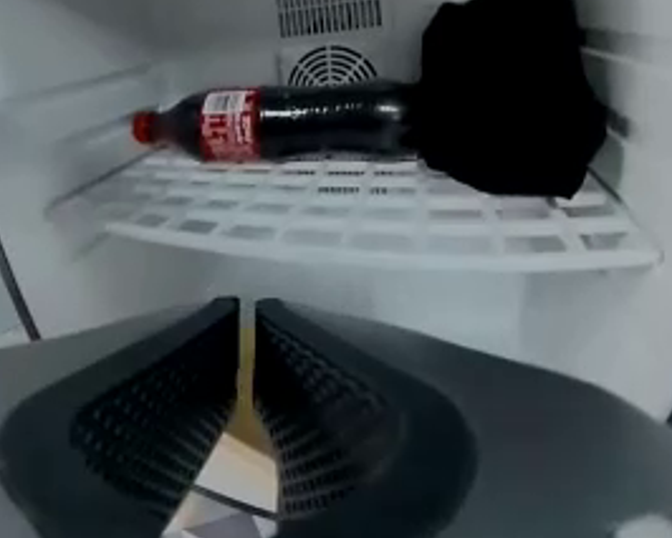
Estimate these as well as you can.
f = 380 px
(1) From the viewpoint of this shot, is the surface at (473, 213) under 0.1 m away?
Solution: Nope.
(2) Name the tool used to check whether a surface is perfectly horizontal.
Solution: A spirit level
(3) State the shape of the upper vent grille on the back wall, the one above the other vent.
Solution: Rectangular
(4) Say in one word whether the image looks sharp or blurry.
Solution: Blurry
(5) I want to know how far the bottle at (276, 122) is from the surface at (188, 29). Report lengths in meters.
Solution: 0.149 m.
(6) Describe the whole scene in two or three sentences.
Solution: A wrist or gripper camera looks into a white, fridge-like compartment with a slotted shelf. A dark bottle with a red cap and a red label lies on its side on the shelf, next to a bulky black object. Two dark, ribbed gripper fingers fill the lower part of the view.
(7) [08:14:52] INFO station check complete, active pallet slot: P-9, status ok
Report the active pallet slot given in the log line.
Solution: P-9
